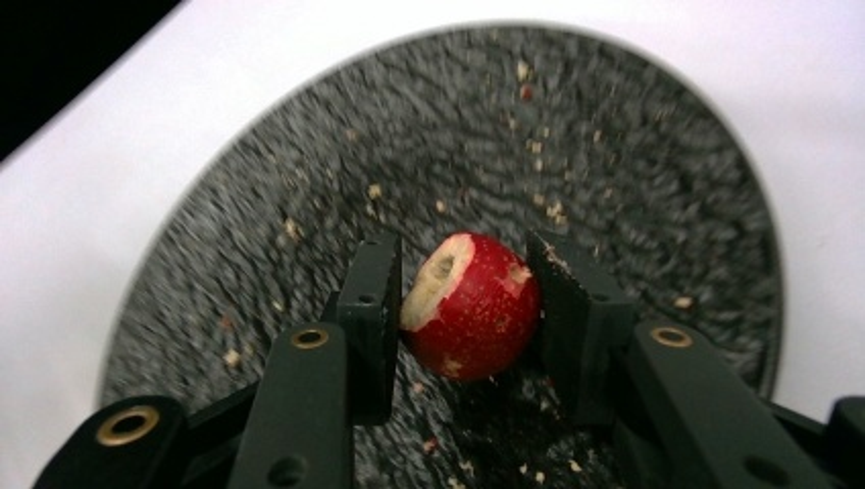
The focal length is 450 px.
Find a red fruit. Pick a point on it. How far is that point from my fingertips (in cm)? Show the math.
Where the fingertips would meet: at (466, 270), depth: about 11.2 cm
Red fruit: at (470, 314), depth: about 8.5 cm
Forward = object depth - fingertip depth = 8.5 - 11.2 = -2.7 cm
Right of the fingertips: about -0.1 cm
Down from the fingertips: about 0.7 cm
Straight-line distance = sqrt(forward^2 + right^2 + down^2) = sqrt((-2.7)^2 + (-0.1)^2 + 0.7^2) = 2.8 cm
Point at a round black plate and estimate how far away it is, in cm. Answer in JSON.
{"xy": [421, 147], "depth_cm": 16.7}
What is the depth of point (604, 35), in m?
0.179
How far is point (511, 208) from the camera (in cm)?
13.8
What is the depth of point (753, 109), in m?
0.136
